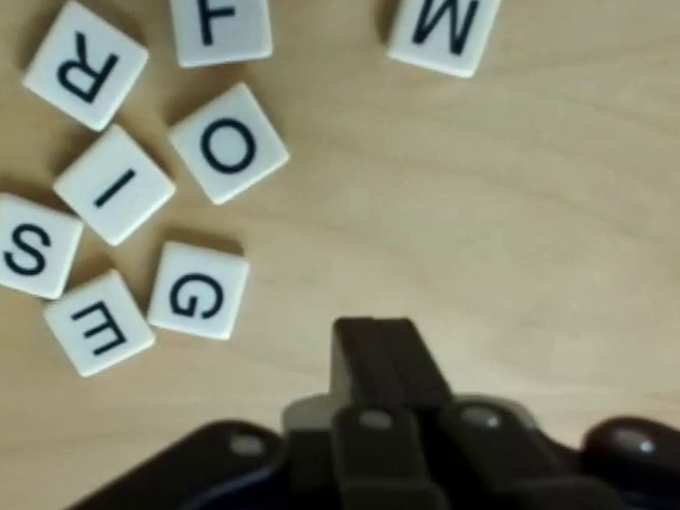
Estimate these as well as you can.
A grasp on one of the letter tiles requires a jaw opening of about 1.9 centimeters.
